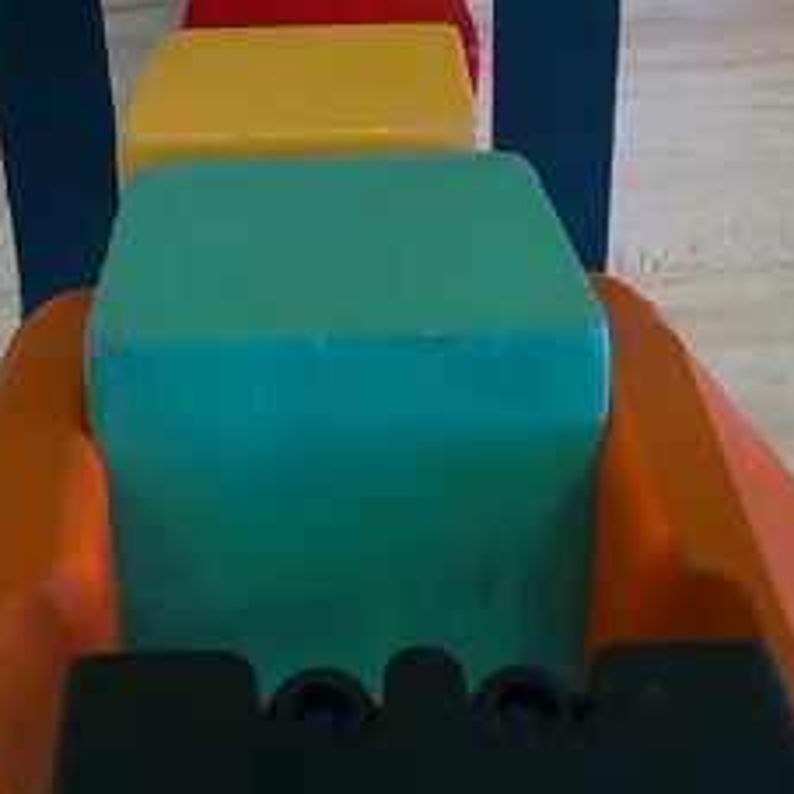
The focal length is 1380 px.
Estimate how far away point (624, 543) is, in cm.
11.0
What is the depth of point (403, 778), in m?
0.072
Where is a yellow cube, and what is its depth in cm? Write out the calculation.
Pixel: (299, 89)
Endpoints: (132, 107), (466, 76)
Size in the image = sqrt((466 - 132)**2 + (107 - 76)**2) = 335 px
True size ~ 3.9 cm
Distance from the camera = focal length * true size / size in the image = 1380 * 3.9 / 335 = 16.1 cm
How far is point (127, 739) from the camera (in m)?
0.076
